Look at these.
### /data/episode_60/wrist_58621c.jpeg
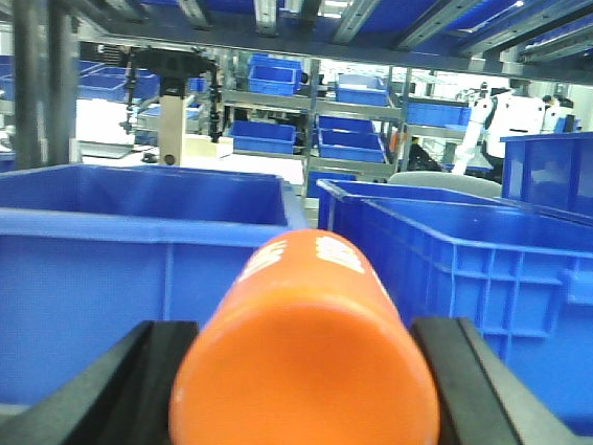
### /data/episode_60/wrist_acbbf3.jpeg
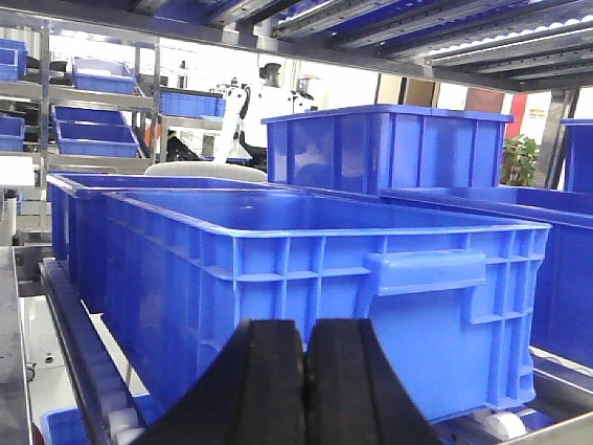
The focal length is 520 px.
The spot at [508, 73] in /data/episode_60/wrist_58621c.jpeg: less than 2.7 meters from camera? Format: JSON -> {"answer": true}
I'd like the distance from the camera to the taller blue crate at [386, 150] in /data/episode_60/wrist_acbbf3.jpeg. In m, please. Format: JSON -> {"answer_m": 0.898}
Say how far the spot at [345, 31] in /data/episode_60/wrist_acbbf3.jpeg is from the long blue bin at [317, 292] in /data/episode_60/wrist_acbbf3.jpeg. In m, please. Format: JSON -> {"answer_m": 0.951}
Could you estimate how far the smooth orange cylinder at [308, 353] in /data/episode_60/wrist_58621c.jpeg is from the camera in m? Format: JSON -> {"answer_m": 0.082}
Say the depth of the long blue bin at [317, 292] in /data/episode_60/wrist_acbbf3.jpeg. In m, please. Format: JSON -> {"answer_m": 0.343}
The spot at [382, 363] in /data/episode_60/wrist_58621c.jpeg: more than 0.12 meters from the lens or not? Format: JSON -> {"answer": false}
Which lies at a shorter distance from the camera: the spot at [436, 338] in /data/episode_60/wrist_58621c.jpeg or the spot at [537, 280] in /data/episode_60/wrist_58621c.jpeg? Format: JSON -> {"answer": "spot at [436, 338] in /data/episode_60/wrist_58621c.jpeg"}
